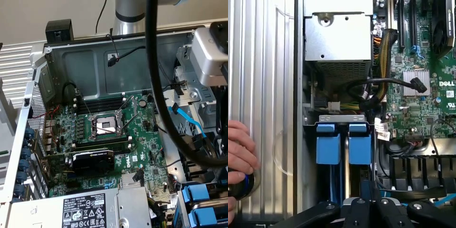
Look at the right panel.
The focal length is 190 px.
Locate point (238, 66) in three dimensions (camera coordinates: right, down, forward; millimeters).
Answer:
(-197, -90, 369)

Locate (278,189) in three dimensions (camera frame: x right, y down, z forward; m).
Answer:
(-0.116, 0.139, 0.347)

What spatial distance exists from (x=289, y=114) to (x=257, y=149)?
0.289 feet

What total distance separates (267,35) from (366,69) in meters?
0.257

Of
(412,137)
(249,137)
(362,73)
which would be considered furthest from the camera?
(249,137)

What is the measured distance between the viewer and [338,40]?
0.179 metres

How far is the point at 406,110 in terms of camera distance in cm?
31.3

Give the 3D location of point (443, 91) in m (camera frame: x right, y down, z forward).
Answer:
(0.176, -0.038, 0.312)

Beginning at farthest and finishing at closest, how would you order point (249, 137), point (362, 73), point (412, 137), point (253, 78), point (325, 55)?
point (253, 78)
point (249, 137)
point (412, 137)
point (362, 73)
point (325, 55)

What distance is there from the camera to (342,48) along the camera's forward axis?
17.9 centimetres

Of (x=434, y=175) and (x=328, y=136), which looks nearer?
(x=328, y=136)

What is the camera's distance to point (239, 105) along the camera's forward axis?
364mm

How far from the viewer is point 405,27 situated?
1.059ft

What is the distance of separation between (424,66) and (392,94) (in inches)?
2.90

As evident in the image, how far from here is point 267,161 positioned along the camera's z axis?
35.3 cm

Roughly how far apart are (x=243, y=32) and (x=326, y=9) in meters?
0.265

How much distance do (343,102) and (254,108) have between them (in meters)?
0.172

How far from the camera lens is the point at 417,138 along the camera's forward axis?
30.6 centimetres

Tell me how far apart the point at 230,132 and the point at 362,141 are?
230 millimetres

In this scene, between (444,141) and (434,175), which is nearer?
(434,175)

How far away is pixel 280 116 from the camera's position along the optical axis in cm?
35.7

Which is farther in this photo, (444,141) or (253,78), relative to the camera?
(253,78)

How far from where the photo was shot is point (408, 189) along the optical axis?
0.230m
